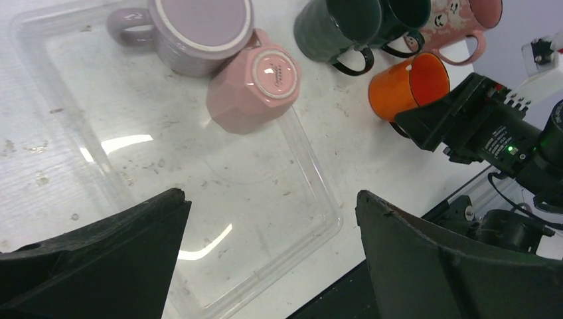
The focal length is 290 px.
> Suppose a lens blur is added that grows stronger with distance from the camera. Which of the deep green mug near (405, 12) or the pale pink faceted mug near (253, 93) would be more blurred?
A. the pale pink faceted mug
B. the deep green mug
B
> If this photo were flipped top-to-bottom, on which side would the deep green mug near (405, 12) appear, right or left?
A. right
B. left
A
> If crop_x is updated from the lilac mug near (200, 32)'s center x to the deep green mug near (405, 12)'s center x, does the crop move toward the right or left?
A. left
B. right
B
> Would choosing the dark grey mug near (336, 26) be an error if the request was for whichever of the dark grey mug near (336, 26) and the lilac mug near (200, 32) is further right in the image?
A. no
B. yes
A
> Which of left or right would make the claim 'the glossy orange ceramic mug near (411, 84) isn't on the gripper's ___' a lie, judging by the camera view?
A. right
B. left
A
